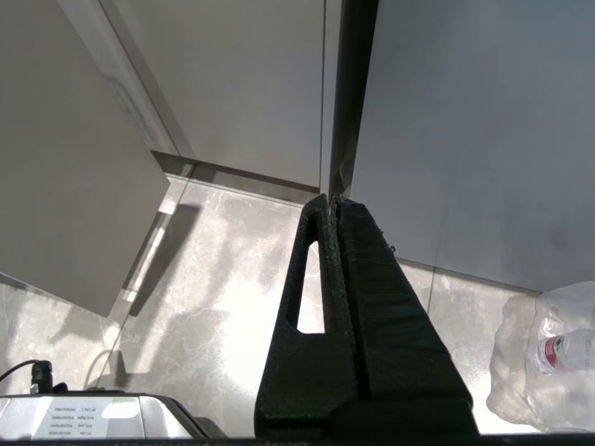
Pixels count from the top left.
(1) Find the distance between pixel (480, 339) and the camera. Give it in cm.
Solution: It's about 64.7 centimetres away.
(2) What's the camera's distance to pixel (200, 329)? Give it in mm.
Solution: Estimated at 690 millimetres.
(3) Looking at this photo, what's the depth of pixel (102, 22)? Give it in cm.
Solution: 50.6 centimetres or so.
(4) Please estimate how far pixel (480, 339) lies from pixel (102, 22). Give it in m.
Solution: roughly 0.727 metres
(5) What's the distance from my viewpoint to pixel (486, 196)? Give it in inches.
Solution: Estimated at 18.6 inches.
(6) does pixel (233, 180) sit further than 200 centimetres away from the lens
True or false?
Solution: False.
